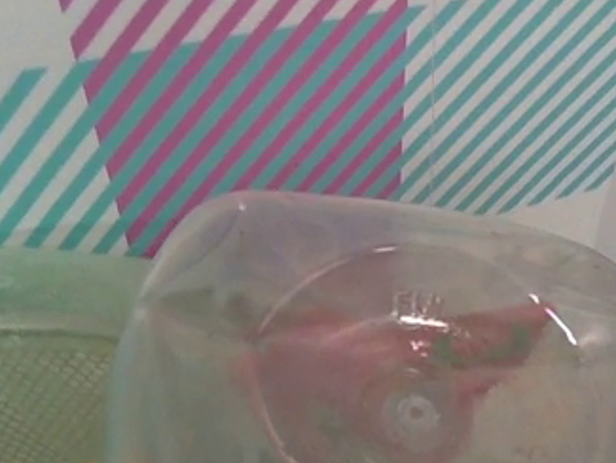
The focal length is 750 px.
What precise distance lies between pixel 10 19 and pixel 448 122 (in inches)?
5.04

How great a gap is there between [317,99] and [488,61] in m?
0.055

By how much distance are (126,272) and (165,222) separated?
1.17 inches

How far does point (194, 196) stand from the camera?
22.3 centimetres

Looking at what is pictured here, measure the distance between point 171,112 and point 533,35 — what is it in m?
0.111

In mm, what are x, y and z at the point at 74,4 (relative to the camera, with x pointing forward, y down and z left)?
(178, -53, 54)

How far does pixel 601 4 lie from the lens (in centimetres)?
22.3

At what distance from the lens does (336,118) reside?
0.221 metres

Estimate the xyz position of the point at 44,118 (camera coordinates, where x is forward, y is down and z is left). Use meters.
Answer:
(0.194, -0.029, 0.066)

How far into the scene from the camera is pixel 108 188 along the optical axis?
21.3 cm

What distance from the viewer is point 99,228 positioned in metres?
0.220

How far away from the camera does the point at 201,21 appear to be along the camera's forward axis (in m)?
0.189

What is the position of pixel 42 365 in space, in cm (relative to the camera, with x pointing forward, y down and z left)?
(21.0, 3.6, 7.1)

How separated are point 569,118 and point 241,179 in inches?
4.55

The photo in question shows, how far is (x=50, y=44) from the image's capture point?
18.2 centimetres

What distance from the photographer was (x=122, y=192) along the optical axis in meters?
0.215

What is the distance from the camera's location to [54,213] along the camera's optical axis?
0.699 feet

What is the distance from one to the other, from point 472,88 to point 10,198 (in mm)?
137
